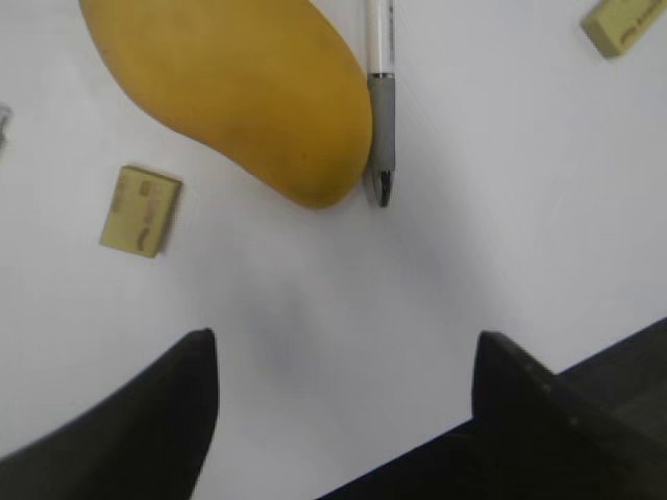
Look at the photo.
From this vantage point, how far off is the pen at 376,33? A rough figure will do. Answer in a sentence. From the lens, the pen at 376,33 is about 0.20 meters away.
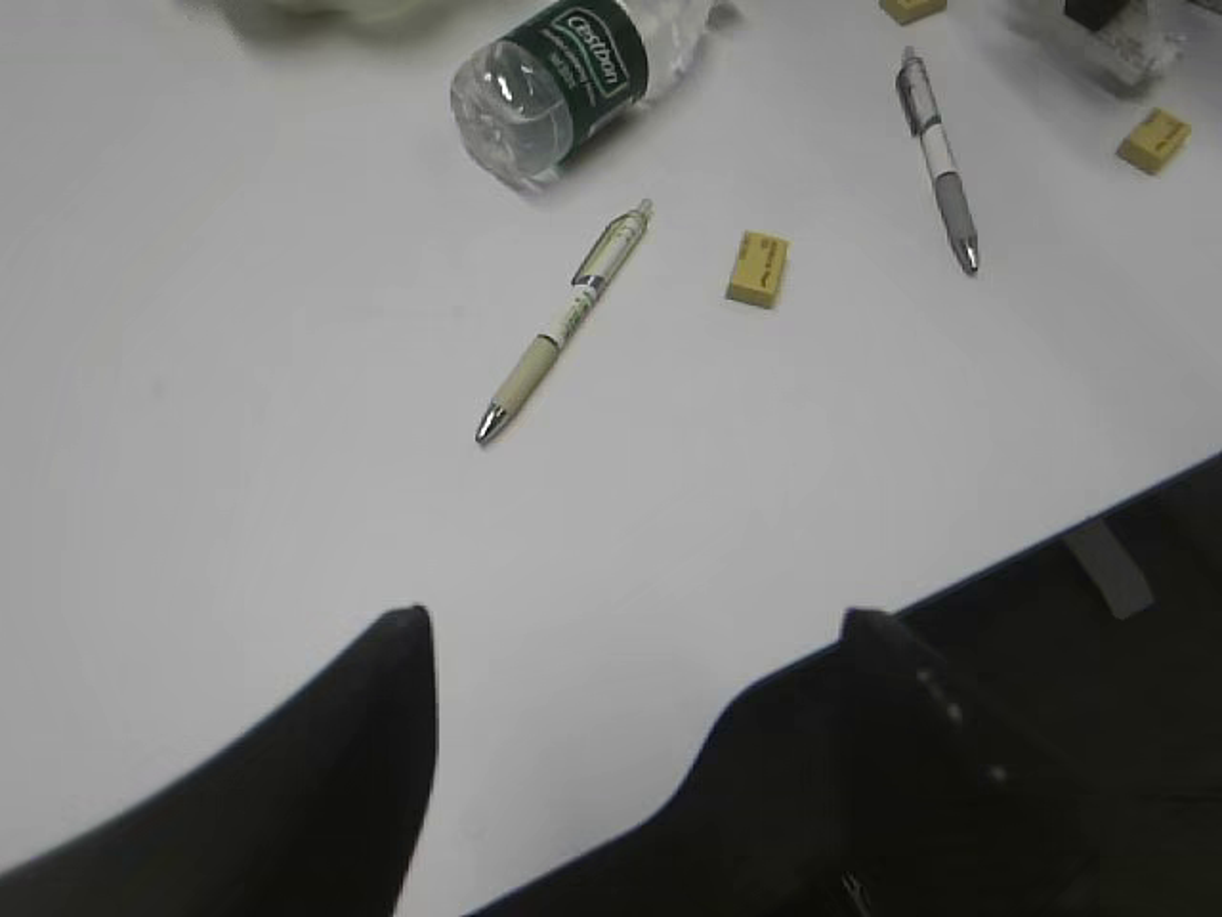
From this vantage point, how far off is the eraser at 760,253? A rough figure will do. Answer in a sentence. From the lens, the eraser at 760,253 is about 0.42 meters away.
